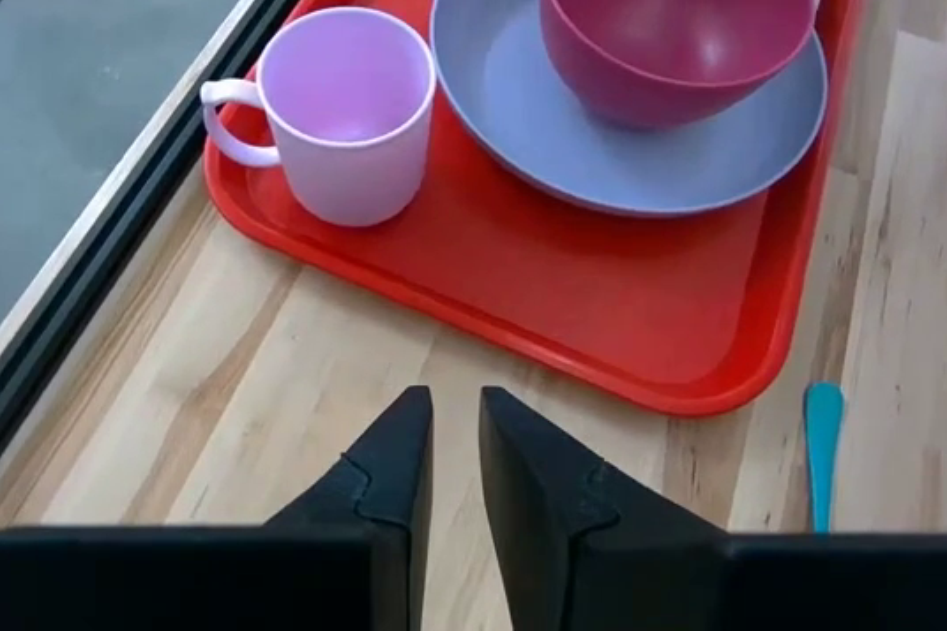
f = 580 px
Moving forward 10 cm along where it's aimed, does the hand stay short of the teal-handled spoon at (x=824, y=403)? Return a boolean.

true

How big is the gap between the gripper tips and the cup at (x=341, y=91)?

25.9 cm

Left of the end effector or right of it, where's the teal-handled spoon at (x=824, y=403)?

right

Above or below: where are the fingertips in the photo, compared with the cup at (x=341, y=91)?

below

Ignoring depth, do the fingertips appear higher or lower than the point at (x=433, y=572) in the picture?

higher

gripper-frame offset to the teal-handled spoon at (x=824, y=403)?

21.9 cm to the right, 9.7 cm down, 18.4 cm forward

